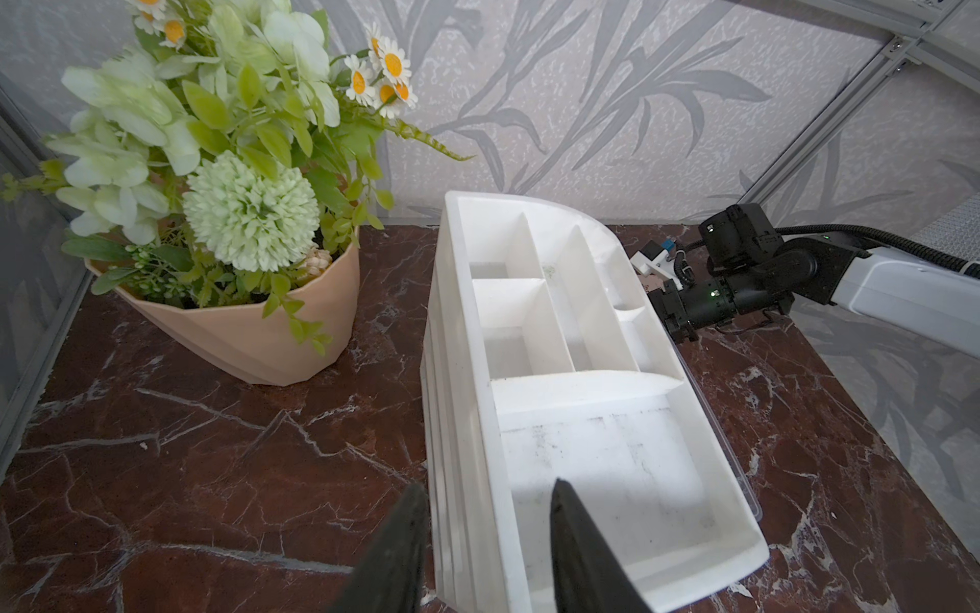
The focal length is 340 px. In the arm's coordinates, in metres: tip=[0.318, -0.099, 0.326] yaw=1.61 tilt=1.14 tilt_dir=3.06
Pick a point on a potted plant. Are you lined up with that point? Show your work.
Potted plant: pixel (219, 180)
Where the gripper would land if lowered straight down: (412, 561)
Offset right in the picture ≈ -0.134 m
Offset up in the picture ≈ 0.138 m
Picture right, in the arm's axes = (cos(yaw), sin(yaw)) = (cos(1.61), sin(1.61)) = (-0.039, 0.999)
Picture up, in the arm's axes = (-sin(yaw), cos(yaw)) = (-0.999, -0.039)
Move = offset right * picture right + offset up * picture up = -0.134 * (-0.039, 0.999) + 0.138 * (-0.999, -0.039) = (-0.133, -0.139) m
Goal = tip + move = (0.318, -0.099) + (-0.133, -0.139) = (0.185, -0.238) m
Length of the move = sqrt((-0.133)^2 + (-0.139)^2) = 0.192 m
Lined up (within 0.02 m)? 0.192 >= 0.02, so no
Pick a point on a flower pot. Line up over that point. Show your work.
Flower pot: pixel (249, 346)
Where the gripper would land if lowered straight down: (412, 561)
Offset right in the picture ≈ -0.162 m
Offset up in the picture ≈ 0.134 m
Picture right, in the arm's axes = (cos(yaw), sin(yaw)) = (cos(1.61), sin(1.61)) = (-0.039, 0.999)
Picture up, in the arm's axes = (-sin(yaw), cos(yaw)) = (-0.999, -0.039)
Move = offset right * picture right + offset up * picture up = -0.162 * (-0.039, 0.999) + 0.134 * (-0.999, -0.039) = (-0.128, -0.167) m
Goal = tip + move = (0.318, -0.099) + (-0.128, -0.167) = (0.190, -0.266) m
Length of the move = sqrt((-0.128)^2 + (-0.167)^2) = 0.210 m
Lined up already (within 0.02 m)? 0.210 >= 0.02, so no
